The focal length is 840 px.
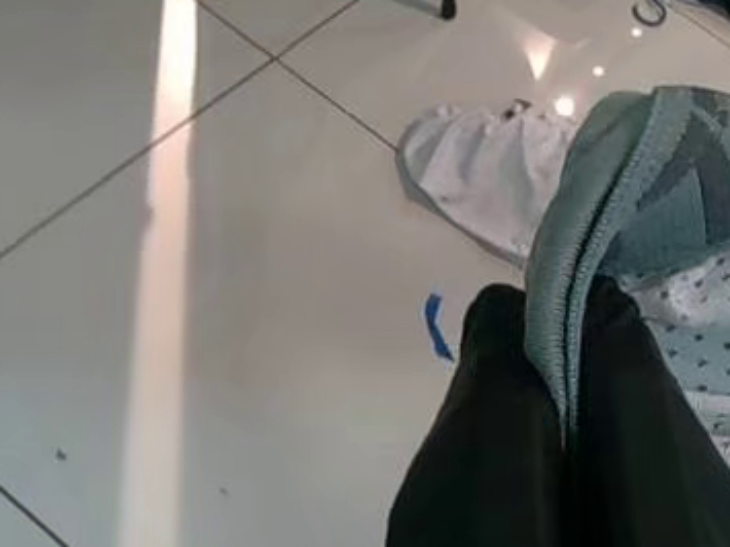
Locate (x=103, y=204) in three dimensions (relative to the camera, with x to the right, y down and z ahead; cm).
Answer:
(-28.0, -7.6, 96.0)

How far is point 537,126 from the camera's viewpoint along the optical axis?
1.040 m

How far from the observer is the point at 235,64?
1074 mm

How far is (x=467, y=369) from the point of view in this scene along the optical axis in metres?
0.078

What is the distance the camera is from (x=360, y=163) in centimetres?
103.8

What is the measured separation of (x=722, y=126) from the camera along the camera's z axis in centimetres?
10.1

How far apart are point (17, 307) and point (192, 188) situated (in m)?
0.217

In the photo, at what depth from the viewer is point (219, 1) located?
111.7 cm

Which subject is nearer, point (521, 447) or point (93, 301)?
point (521, 447)

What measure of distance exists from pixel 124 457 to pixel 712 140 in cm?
81.7

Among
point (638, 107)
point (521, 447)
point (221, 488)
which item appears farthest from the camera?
point (221, 488)

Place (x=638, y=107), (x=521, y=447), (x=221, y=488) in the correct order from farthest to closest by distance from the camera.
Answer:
(x=221, y=488)
(x=638, y=107)
(x=521, y=447)

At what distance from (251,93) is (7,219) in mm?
310

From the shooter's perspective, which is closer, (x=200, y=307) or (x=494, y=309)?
(x=494, y=309)

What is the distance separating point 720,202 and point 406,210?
0.921 meters

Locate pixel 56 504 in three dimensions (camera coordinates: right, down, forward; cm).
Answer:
(-27.3, 20.7, 81.8)

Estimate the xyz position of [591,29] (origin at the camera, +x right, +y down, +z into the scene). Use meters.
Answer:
(0.348, -0.374, 1.236)

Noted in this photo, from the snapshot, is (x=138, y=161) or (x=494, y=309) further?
(x=138, y=161)

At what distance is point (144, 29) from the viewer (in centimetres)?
107.4

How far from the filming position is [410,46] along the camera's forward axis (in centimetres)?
114.3

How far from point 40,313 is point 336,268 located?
303 mm

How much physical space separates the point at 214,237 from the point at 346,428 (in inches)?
10.20

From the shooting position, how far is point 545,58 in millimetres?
1188
